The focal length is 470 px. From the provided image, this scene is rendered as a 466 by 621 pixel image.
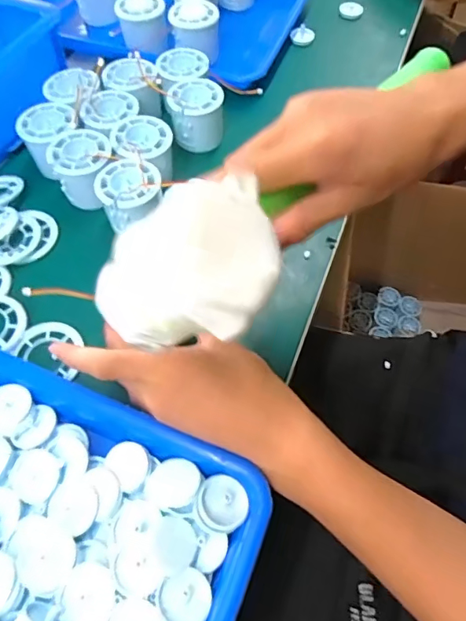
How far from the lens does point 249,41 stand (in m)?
0.645

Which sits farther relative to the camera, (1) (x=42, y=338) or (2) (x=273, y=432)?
(1) (x=42, y=338)

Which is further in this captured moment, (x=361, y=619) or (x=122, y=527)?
(x=361, y=619)

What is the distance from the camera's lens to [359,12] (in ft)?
1.976

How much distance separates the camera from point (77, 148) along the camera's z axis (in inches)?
16.63

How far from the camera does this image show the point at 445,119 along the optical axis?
249mm

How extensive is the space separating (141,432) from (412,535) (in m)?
0.188

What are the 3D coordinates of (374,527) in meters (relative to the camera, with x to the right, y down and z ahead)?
(0.089, 0.134, 0.303)

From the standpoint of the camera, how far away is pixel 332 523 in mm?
314

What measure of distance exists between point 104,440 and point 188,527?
8.8 cm

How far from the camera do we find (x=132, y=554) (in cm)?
29.0

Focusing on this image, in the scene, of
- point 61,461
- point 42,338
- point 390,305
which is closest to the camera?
point 61,461

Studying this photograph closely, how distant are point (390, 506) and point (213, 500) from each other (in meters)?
0.116

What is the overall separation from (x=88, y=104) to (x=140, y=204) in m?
0.138

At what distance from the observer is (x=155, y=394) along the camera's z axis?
312 mm

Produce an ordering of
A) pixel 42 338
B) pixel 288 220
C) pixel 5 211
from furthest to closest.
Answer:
pixel 5 211
pixel 42 338
pixel 288 220

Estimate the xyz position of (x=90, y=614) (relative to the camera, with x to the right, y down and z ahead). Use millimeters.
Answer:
(-77, 165, 277)

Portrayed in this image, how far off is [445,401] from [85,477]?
1.166 ft

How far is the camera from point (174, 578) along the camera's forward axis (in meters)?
0.288

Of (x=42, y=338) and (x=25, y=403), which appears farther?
(x=42, y=338)

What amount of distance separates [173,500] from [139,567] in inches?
1.54

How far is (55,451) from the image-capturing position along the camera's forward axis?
0.330m

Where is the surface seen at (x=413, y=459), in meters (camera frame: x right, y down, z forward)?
(0.172, 0.140, 0.454)
